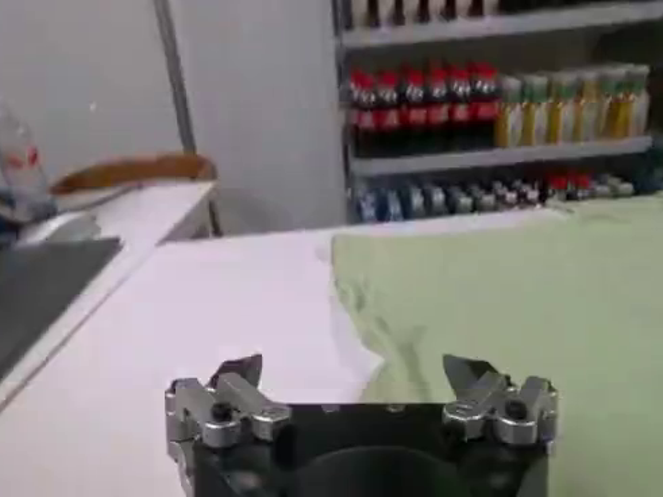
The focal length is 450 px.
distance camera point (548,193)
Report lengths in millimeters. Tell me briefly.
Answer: From the lens, point (548,193) is about 1415 mm away.
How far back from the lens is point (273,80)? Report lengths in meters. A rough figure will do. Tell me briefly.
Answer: From the viewpoint of this photo, point (273,80) is 1.79 m away.
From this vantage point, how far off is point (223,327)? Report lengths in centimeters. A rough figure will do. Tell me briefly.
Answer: The estimated depth of point (223,327) from the camera is 42 cm.
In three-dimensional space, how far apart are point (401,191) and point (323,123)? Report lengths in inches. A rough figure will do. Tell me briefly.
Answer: A string stretched from point (401,191) to point (323,123) would measure 20 in.
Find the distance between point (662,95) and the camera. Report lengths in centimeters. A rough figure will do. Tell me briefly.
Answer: Point (662,95) appears at a camera distance of 128 cm.
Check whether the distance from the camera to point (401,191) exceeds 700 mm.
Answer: yes
